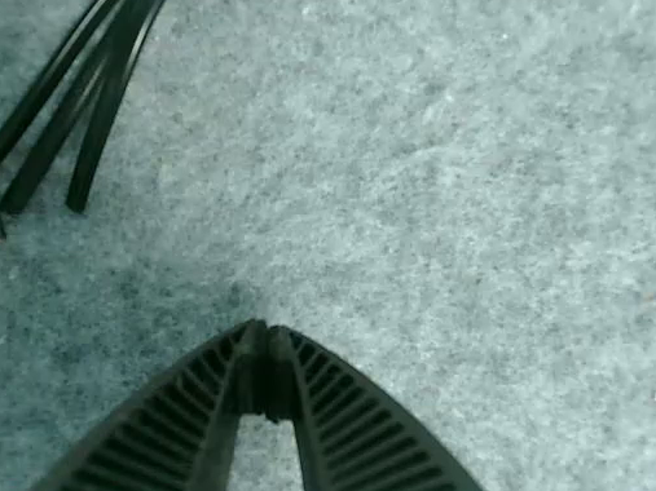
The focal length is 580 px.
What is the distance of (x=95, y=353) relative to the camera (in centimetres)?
13.7

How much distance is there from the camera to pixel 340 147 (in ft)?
0.480

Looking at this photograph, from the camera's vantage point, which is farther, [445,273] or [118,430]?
[445,273]

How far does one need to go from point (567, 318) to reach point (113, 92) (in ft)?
0.409

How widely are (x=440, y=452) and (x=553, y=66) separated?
0.353 ft

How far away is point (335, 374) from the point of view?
4.43 inches

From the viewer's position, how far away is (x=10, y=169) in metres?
0.142

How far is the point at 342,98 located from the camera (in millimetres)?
148

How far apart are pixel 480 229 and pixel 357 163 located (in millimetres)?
35

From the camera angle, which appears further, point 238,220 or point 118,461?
point 238,220

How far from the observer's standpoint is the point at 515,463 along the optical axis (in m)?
0.139

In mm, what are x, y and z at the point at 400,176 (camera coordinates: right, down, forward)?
(18, -17, 146)

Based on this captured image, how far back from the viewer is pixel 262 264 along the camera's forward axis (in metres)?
0.142

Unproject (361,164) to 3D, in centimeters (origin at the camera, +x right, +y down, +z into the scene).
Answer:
(0.8, -2.0, 14.6)

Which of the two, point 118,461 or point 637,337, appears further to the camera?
point 637,337

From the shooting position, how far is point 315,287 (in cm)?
14.2

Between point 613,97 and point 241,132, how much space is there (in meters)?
0.096

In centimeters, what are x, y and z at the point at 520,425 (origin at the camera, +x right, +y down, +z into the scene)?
(4.5, 4.2, 14.0)

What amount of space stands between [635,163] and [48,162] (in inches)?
5.75

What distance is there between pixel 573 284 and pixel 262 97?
9.0 centimetres

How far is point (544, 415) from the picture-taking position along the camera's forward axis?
0.140 m
